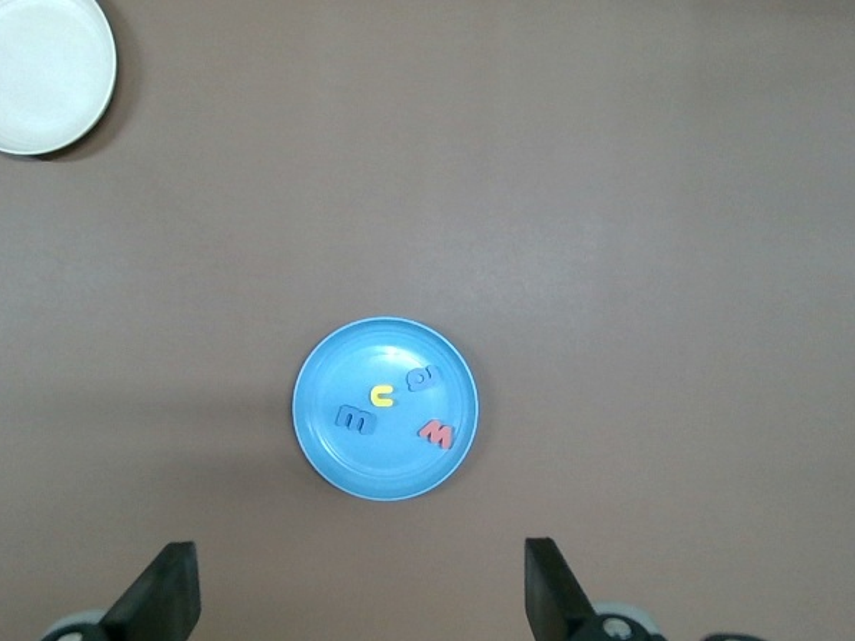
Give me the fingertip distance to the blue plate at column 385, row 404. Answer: 443 millimeters
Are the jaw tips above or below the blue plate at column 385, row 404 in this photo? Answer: below
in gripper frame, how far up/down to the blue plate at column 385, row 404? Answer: down: 55 millimeters
